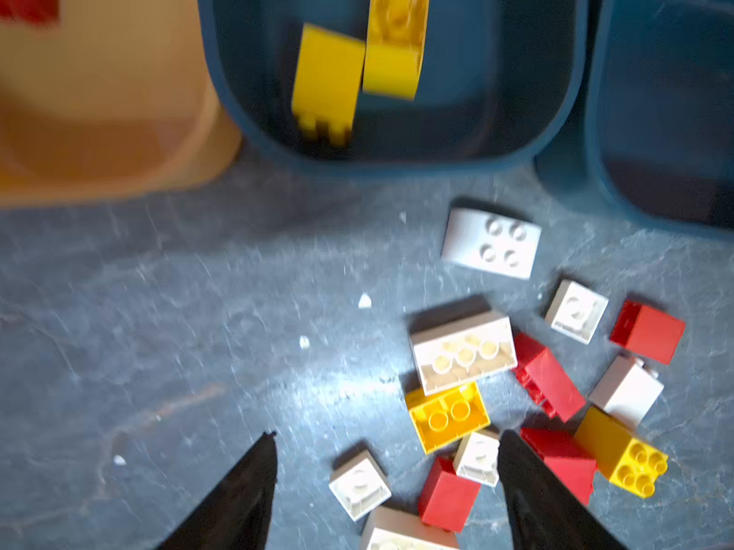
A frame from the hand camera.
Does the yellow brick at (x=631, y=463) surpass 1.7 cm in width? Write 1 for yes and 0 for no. 1
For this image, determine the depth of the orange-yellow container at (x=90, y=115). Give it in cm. 17.9 cm
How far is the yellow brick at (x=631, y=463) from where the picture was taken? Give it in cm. 20.4 cm
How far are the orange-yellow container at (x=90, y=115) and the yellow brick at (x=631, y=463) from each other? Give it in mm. 391 mm
